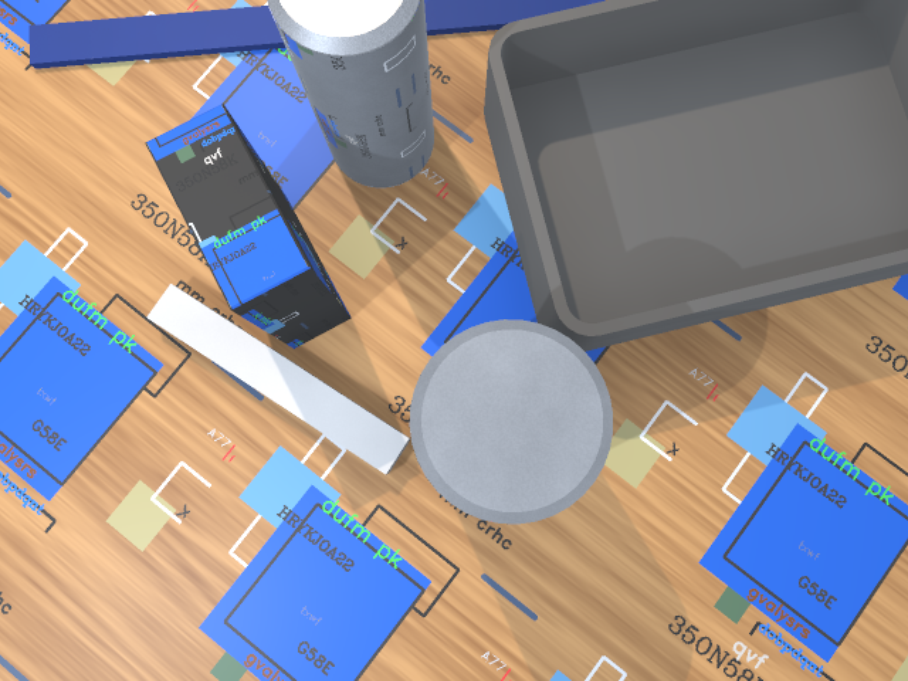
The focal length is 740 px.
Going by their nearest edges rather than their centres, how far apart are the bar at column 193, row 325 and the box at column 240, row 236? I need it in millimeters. 6
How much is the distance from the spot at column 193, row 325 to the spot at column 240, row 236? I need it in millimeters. 103
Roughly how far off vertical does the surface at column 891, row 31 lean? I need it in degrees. 0
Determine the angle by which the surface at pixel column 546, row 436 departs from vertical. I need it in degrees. 90
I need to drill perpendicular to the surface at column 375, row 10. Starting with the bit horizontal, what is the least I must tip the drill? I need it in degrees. 90
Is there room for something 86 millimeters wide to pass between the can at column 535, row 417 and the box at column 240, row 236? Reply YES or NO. NO
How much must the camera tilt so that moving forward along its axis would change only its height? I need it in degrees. 8
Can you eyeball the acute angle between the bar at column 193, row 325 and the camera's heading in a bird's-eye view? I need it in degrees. 55
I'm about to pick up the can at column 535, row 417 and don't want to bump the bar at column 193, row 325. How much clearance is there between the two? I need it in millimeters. 7
